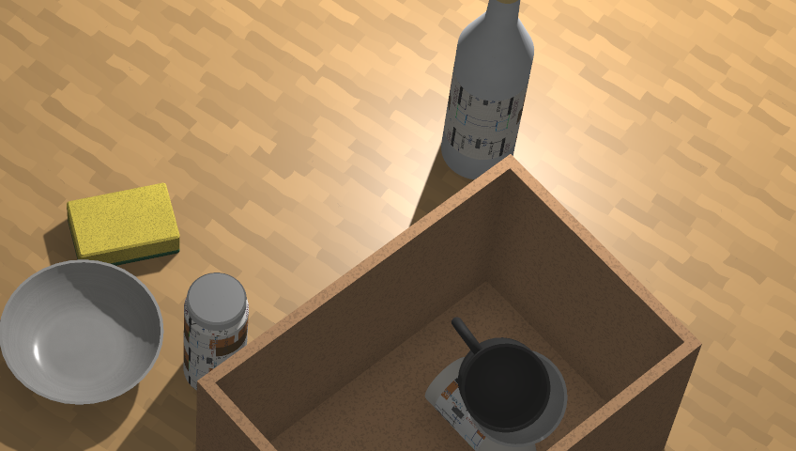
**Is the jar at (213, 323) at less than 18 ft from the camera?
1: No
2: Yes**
2

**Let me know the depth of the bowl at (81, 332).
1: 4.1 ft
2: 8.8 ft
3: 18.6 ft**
2

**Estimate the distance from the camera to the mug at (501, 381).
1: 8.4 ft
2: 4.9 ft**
1

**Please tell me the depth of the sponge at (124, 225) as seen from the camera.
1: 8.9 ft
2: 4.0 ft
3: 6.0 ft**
1

